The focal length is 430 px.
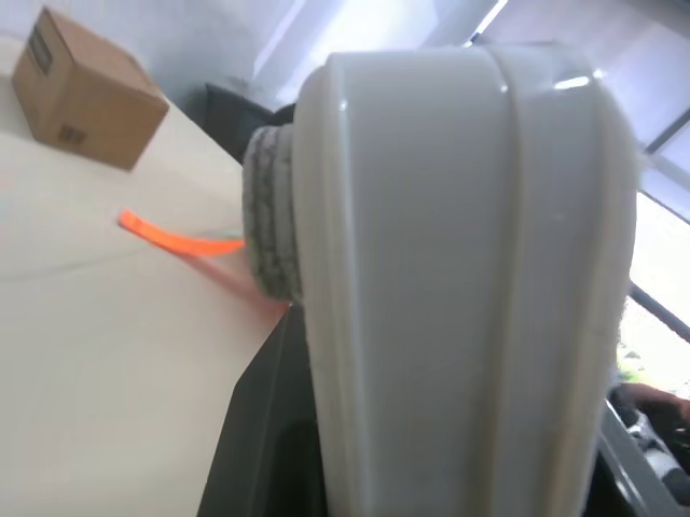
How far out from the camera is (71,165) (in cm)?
41.8

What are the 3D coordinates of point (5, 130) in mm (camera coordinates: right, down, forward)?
(-317, -121, 391)

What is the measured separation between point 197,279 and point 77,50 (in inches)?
9.84

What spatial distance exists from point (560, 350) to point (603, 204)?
2.0cm

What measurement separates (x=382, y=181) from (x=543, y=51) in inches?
1.14

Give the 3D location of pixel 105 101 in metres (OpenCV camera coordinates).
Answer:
(-0.239, -0.159, 0.420)

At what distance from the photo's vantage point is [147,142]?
469mm

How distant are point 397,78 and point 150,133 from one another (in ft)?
1.579

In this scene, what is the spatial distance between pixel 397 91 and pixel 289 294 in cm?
3.1

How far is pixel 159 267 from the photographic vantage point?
0.388 metres

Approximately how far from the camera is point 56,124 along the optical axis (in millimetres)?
408

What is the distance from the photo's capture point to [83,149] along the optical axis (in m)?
0.434

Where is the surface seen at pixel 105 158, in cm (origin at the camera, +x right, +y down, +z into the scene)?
(-25.7, -10.9, 45.1)

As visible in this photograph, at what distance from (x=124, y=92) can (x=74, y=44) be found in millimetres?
59

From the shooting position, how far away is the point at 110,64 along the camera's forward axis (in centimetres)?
43.2

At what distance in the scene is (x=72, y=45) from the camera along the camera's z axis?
401mm

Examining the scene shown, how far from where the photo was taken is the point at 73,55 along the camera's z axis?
387 millimetres

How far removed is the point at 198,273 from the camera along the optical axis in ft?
1.369
